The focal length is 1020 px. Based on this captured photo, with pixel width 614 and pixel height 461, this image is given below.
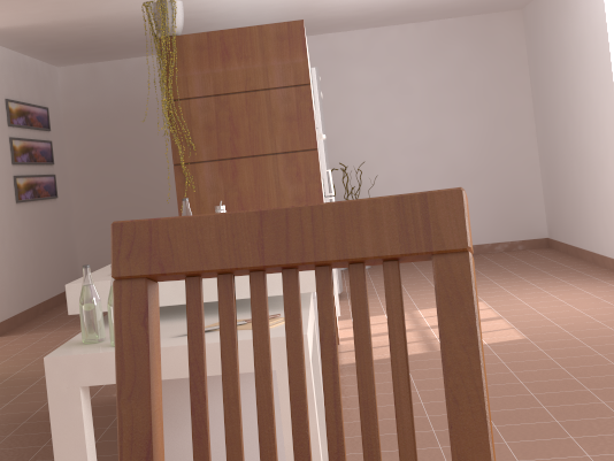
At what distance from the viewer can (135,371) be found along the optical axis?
94 centimetres

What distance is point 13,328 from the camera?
8564mm

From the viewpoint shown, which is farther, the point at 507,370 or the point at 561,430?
the point at 507,370

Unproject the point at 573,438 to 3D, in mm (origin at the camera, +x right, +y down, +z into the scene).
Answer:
(966, 757, 3926)

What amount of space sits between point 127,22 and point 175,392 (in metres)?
5.80

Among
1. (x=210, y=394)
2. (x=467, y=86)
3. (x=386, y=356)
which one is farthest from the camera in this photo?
(x=467, y=86)

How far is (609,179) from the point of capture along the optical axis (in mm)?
8361

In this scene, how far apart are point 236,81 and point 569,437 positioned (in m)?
3.16

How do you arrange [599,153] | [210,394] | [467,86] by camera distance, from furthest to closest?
[467,86], [599,153], [210,394]

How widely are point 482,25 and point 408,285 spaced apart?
341 cm

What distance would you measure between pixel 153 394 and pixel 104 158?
1031cm

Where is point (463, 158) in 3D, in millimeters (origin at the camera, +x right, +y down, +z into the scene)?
(1639, -769, 10937)

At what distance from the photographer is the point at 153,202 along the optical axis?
1103cm

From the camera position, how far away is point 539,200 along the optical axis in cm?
1095

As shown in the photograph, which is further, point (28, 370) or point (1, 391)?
point (28, 370)

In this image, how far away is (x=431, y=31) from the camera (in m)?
10.9

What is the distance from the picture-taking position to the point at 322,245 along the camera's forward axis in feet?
3.05

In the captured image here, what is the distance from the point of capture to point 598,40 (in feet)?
26.8

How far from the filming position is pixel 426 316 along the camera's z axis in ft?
23.3

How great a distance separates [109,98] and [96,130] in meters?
0.39

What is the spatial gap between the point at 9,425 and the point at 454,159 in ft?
22.8

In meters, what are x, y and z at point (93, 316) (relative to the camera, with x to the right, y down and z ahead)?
(-0.63, 0.26, 2.98)
